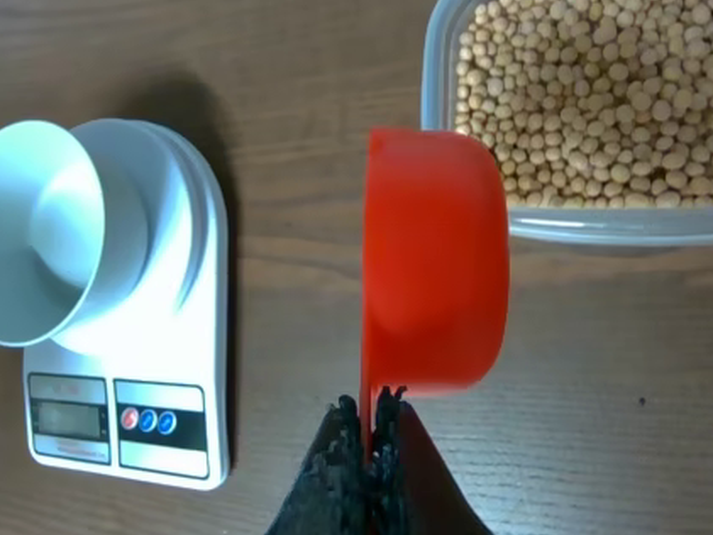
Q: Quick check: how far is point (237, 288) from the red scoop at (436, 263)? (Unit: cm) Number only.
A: 25.1
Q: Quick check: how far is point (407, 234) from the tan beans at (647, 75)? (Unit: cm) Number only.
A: 16.7
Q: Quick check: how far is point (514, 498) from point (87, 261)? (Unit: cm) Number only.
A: 27.0
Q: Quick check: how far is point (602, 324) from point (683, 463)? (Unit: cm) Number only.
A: 6.9
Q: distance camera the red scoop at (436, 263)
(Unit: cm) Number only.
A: 9.7
